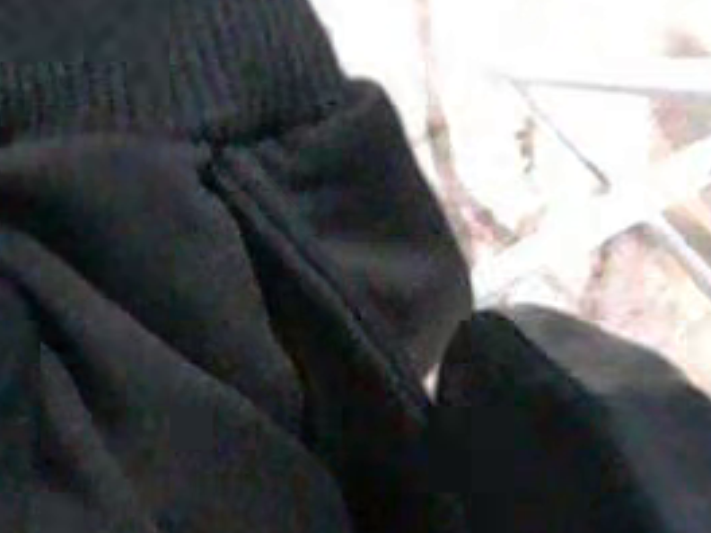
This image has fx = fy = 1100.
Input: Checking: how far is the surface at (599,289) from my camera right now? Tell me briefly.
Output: Estimated at 99.2 centimetres.
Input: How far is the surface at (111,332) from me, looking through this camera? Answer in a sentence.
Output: The camera is 9.5 centimetres from the surface at (111,332).
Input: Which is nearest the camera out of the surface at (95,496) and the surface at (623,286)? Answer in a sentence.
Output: Pretty sure it's the surface at (95,496).
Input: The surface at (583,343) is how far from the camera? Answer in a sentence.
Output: It's roughly 8.8 centimetres from the lens.
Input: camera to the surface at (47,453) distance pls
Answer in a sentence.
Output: It's 9.3 centimetres away.
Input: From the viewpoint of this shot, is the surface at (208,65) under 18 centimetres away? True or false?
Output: True
